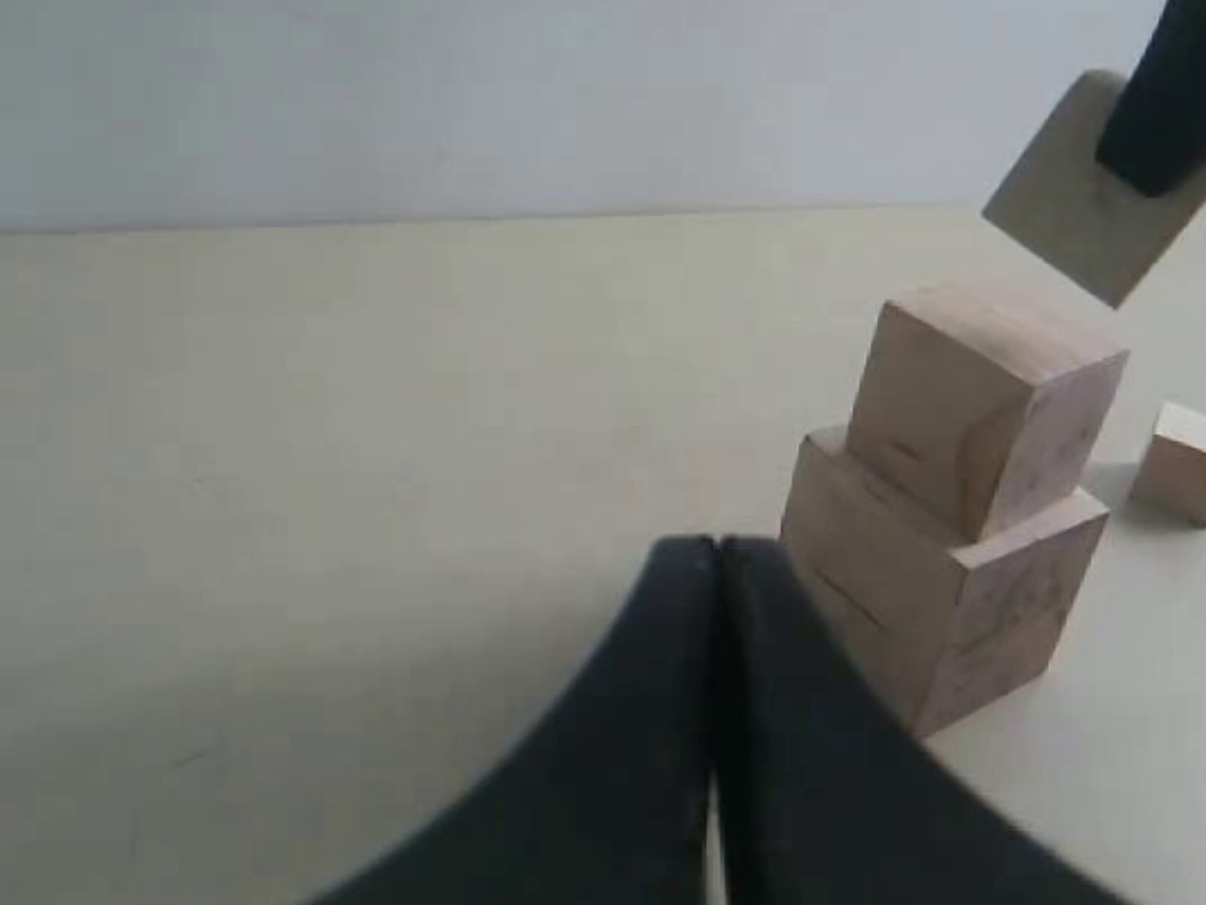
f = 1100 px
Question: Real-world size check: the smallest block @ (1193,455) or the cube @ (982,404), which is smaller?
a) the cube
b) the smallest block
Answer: b

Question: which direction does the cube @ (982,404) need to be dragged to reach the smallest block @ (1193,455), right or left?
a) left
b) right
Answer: b

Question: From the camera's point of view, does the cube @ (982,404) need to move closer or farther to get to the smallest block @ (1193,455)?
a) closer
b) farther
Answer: b

